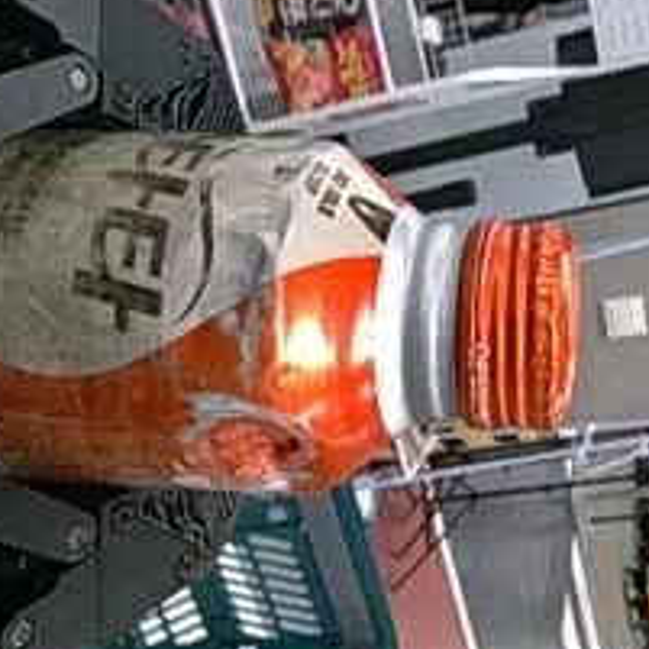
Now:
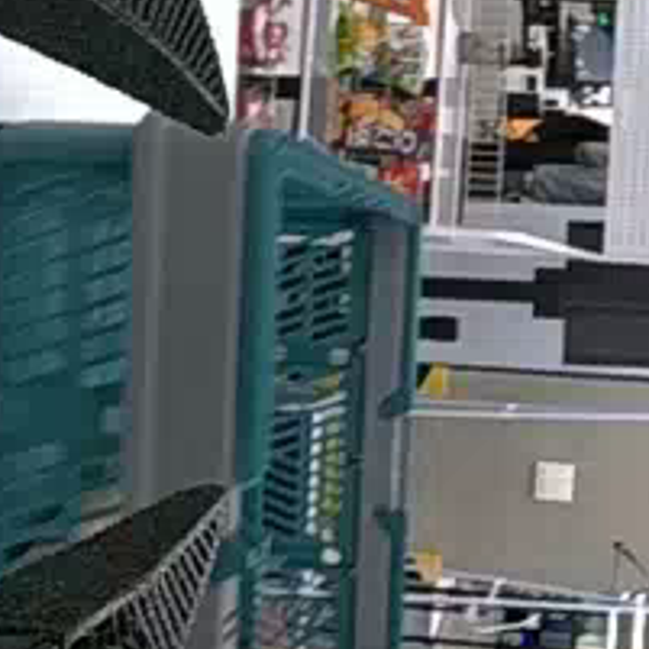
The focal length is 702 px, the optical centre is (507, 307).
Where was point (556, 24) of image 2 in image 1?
out of view
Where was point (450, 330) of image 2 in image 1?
[468, 193]
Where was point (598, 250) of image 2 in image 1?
[593, 61]
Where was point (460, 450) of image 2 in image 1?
hidden
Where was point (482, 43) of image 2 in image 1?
out of view
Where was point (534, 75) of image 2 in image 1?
out of view
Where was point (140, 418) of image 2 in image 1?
out of view
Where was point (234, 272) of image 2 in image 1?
out of view
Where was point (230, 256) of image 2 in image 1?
out of view
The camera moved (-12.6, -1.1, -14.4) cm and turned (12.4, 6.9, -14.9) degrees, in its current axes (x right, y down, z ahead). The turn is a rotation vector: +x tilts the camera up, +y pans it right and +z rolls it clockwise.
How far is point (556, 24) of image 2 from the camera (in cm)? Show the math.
Same point in image 1: out of view, so can't triangulate
Depth ≈ 787.4 cm
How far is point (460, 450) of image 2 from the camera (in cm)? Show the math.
Same point in image 1: hidden, so can't triangulate
Depth ≈ 236.2 cm
